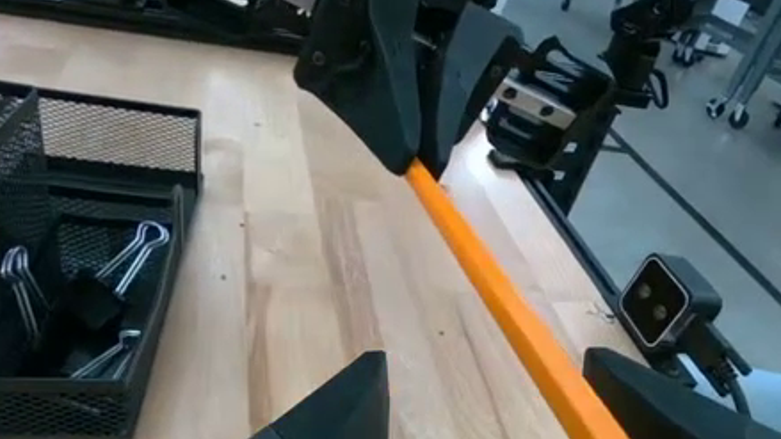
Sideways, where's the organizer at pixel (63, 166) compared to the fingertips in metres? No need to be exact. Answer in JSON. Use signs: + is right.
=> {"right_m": -0.24}
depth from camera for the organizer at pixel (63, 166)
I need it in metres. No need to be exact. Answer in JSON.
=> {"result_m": 0.35}
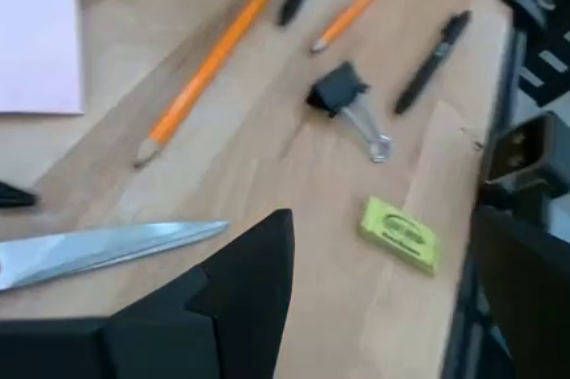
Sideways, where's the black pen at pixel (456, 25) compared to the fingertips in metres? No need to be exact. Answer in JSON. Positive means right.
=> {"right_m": 0.08}
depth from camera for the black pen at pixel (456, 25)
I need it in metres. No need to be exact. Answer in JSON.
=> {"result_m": 0.32}
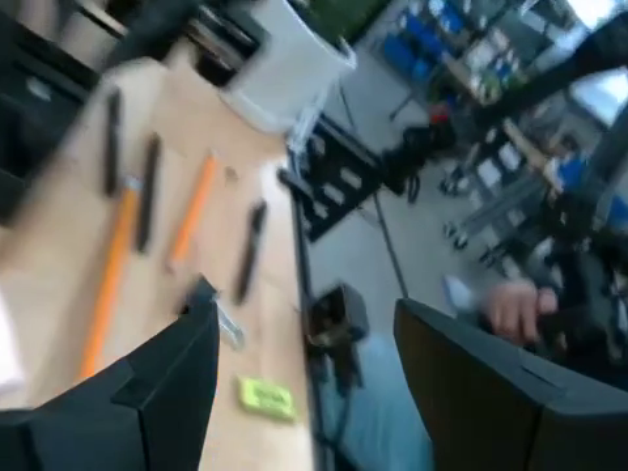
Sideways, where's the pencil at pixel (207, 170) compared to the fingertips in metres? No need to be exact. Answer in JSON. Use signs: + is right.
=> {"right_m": -0.07}
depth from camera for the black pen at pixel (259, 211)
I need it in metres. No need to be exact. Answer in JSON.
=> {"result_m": 0.42}
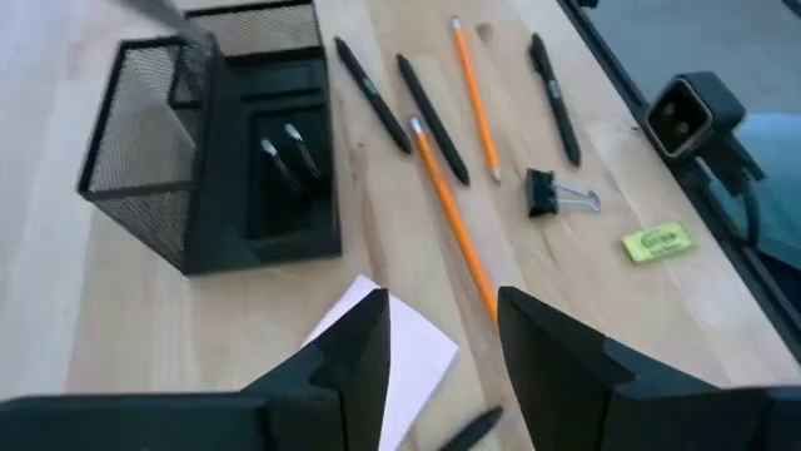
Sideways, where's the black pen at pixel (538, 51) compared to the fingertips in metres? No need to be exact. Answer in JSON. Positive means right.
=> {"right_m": 0.11}
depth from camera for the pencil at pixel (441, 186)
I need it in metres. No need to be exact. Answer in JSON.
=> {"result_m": 0.29}
